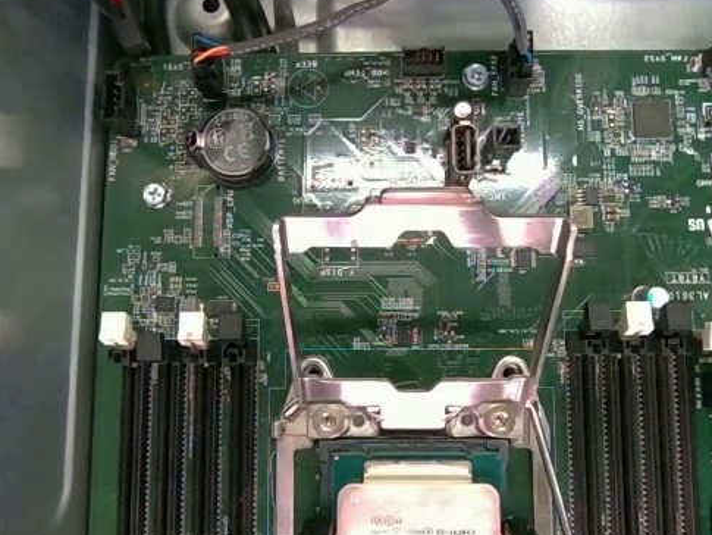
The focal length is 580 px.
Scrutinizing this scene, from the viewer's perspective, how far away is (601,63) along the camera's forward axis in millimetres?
176

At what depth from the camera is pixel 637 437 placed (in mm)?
155

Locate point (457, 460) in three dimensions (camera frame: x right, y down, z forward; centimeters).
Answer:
(2.7, 5.2, 15.3)

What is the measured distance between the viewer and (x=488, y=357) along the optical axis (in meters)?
0.164

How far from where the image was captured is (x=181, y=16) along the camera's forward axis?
0.659ft

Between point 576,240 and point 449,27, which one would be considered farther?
point 449,27

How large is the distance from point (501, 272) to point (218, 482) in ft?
0.326

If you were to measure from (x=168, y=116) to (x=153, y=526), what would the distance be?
119 millimetres

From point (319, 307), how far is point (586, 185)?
0.283 ft

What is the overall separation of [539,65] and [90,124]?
135mm

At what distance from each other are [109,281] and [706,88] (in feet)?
0.615

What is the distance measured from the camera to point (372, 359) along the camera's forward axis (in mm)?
165

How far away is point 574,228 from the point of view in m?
0.164

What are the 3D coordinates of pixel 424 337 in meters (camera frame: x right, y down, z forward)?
(0.020, 0.020, 0.166)

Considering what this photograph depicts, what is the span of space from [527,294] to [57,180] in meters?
0.133

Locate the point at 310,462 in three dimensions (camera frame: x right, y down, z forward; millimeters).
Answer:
(-13, 54, 160)

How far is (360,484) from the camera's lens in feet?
0.488

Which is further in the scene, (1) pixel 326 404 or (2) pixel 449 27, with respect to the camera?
(2) pixel 449 27

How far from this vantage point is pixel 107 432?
0.163 meters

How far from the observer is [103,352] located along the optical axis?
0.167 metres

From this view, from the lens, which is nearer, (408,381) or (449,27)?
(408,381)
